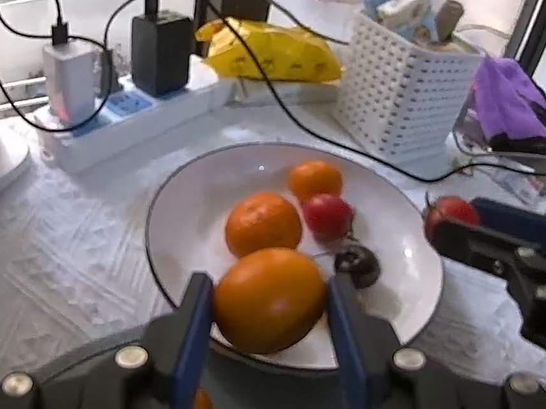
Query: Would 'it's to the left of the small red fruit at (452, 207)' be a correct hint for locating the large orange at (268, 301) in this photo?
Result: yes
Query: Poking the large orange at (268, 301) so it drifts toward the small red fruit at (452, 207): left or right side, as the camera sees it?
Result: left
